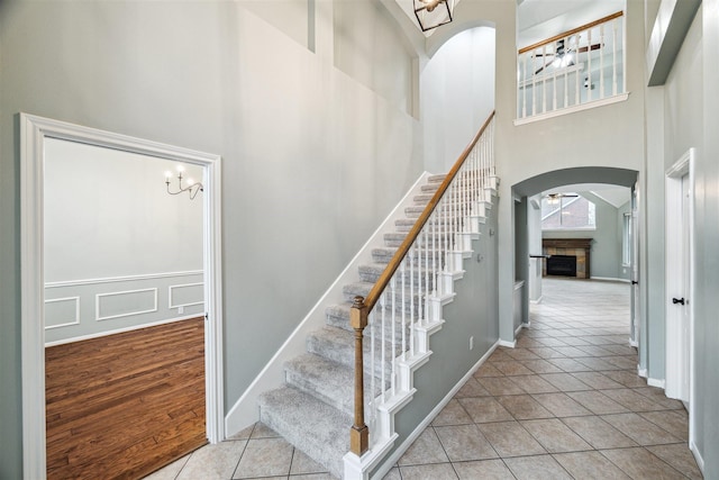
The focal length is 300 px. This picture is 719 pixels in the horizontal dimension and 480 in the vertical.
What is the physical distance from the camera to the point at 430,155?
5.38 meters

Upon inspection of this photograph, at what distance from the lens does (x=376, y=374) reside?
233 centimetres

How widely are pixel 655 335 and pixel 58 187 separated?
7245mm

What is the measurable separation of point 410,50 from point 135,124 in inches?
168

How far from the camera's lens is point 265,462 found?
80.6 inches

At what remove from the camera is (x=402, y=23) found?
4391 millimetres

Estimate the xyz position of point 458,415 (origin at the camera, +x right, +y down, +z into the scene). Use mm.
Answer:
(840, 1481, 2576)

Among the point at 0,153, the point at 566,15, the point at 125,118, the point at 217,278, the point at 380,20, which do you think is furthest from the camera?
the point at 566,15

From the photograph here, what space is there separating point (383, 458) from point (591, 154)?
12.4 ft

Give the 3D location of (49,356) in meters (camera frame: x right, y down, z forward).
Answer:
(-3.80, 1.44, 3.75)

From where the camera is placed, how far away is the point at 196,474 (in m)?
1.94

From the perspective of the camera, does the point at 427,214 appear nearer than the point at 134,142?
No

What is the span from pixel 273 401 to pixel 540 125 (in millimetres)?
4274

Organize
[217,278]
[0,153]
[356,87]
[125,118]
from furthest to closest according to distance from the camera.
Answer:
[356,87] > [217,278] > [125,118] > [0,153]

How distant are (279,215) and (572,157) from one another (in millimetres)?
3439

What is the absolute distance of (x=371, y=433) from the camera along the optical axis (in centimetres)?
196

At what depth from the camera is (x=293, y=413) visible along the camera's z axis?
7.52 ft

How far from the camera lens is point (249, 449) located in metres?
2.18

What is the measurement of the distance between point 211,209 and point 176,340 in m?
3.09

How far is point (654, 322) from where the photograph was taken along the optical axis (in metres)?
2.97

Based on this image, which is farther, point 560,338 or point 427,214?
point 560,338

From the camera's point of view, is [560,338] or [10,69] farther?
[560,338]

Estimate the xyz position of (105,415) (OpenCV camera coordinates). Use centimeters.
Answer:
(-211, 145, 252)
